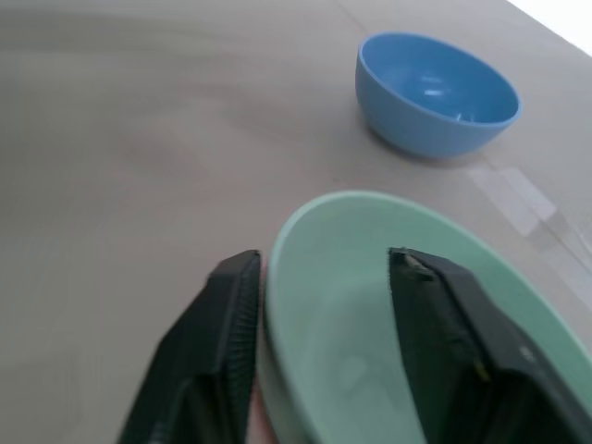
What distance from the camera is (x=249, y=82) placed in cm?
31.0

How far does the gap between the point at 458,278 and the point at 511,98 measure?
28.5cm

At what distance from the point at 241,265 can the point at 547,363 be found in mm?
60

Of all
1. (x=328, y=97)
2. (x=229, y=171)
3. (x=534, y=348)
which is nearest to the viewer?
(x=534, y=348)

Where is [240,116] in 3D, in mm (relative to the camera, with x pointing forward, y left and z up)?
(278, 38, 81)

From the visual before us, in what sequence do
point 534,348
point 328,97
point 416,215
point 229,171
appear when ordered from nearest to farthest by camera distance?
point 534,348
point 416,215
point 229,171
point 328,97

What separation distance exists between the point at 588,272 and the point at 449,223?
18.7 centimetres

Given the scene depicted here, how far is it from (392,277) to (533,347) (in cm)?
4.1

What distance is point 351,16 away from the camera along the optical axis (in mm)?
452

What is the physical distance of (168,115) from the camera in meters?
0.26

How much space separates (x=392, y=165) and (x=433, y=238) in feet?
0.45

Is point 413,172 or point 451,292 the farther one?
point 413,172

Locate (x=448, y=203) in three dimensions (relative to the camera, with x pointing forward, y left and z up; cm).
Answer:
(27.7, -12.0, 1.4)

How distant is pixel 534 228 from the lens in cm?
28.8

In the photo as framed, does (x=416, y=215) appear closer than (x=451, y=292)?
No

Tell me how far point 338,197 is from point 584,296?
22.8cm

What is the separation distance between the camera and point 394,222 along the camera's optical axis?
160mm

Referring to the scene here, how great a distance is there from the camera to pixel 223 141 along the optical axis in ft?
0.84

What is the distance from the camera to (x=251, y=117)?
0.920 feet

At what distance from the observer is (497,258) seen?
16.6 centimetres

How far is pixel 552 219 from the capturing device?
30.0 centimetres

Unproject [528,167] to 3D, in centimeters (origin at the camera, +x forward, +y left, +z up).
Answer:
(34.0, -22.3, 5.1)
